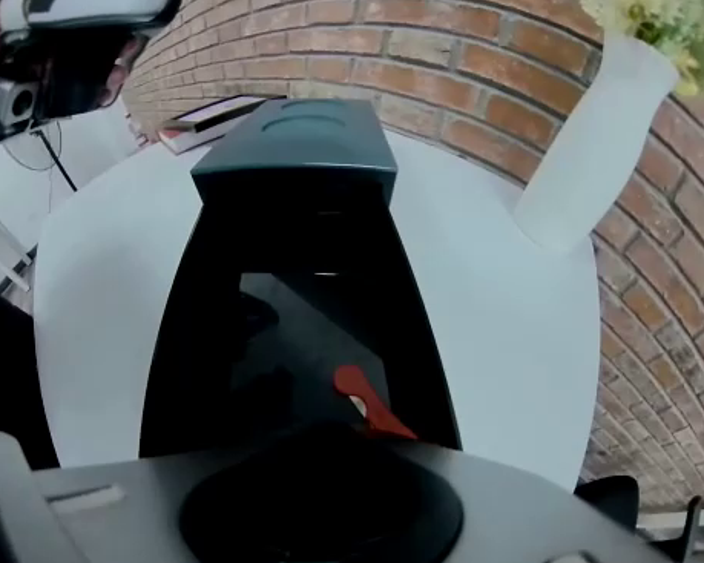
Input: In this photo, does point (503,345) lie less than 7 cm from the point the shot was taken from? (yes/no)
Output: no
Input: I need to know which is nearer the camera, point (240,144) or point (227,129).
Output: point (240,144)
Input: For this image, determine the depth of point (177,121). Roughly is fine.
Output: 32 cm
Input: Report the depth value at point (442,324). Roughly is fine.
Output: 17 cm
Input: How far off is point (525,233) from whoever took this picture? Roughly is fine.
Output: 25 cm
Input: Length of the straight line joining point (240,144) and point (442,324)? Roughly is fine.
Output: 22 cm
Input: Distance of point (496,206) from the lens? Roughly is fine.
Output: 28 cm
